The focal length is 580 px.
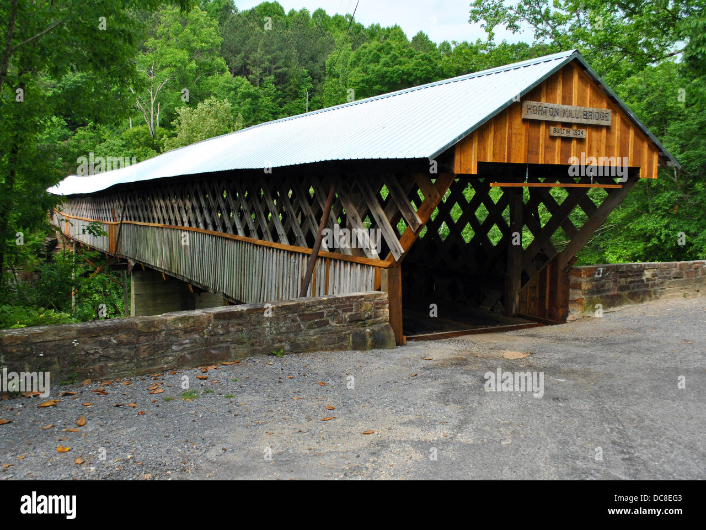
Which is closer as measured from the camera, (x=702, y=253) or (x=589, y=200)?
(x=589, y=200)

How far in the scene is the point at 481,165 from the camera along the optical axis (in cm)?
937

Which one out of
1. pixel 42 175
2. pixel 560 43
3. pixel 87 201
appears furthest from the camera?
pixel 87 201

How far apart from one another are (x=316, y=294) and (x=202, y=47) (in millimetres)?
49732

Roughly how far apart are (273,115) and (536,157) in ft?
162

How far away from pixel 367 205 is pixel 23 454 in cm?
557

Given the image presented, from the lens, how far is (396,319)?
7.98 meters

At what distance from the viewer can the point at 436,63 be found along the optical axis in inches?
1769

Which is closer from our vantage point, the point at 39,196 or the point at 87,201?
the point at 39,196

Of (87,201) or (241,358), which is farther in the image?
(87,201)

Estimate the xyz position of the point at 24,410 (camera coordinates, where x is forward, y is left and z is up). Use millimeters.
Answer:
(4972, 2805, -1241)

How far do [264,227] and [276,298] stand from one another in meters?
1.46

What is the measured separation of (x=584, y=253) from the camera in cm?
2156

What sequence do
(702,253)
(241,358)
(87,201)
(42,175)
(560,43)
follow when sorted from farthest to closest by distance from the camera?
(87,201) > (560,43) > (702,253) > (42,175) > (241,358)

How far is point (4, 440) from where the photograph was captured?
437 cm

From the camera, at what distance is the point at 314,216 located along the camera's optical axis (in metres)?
9.64

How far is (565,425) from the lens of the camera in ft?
15.9

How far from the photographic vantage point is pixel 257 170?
405 inches

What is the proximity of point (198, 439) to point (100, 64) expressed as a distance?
8.55 metres

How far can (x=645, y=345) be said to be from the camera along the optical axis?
8.13 meters

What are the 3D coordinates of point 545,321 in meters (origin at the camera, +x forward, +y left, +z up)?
(10.37, -3.42, -1.00)

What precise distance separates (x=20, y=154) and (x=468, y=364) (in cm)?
765

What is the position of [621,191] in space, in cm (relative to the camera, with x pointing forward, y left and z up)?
(946, -435, 118)
